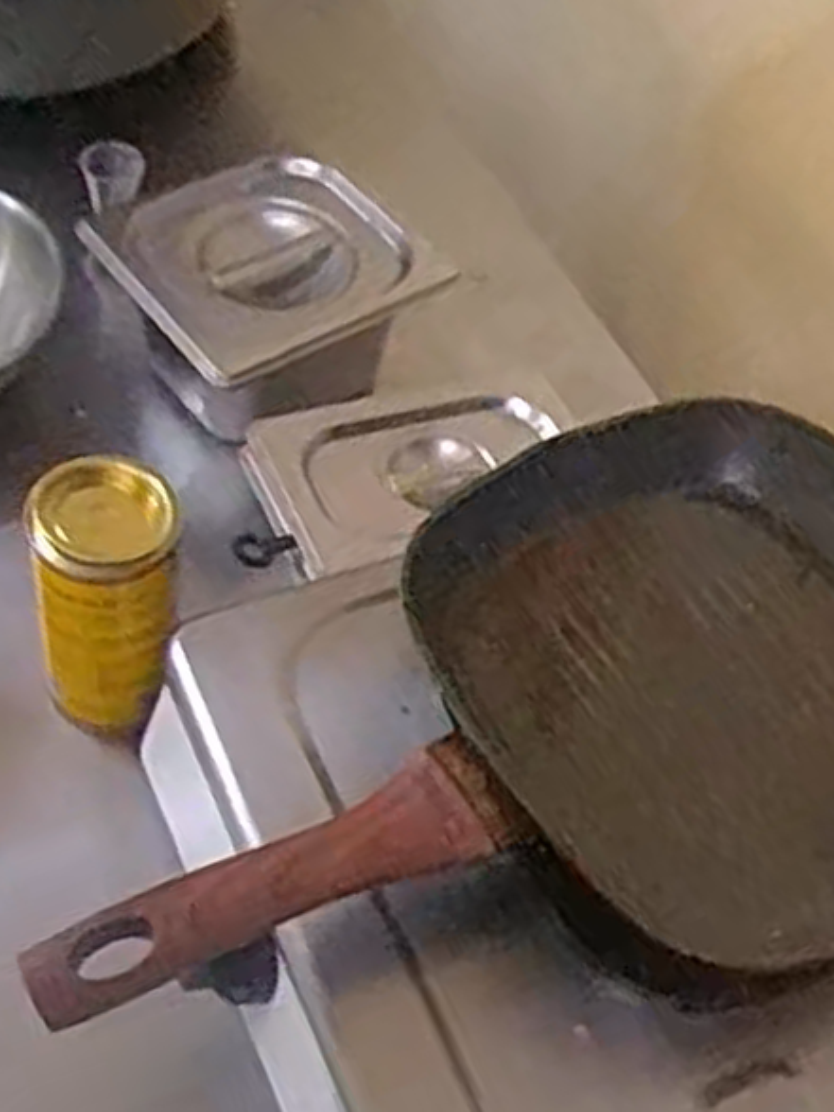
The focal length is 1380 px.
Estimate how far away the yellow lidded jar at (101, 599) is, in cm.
69.7
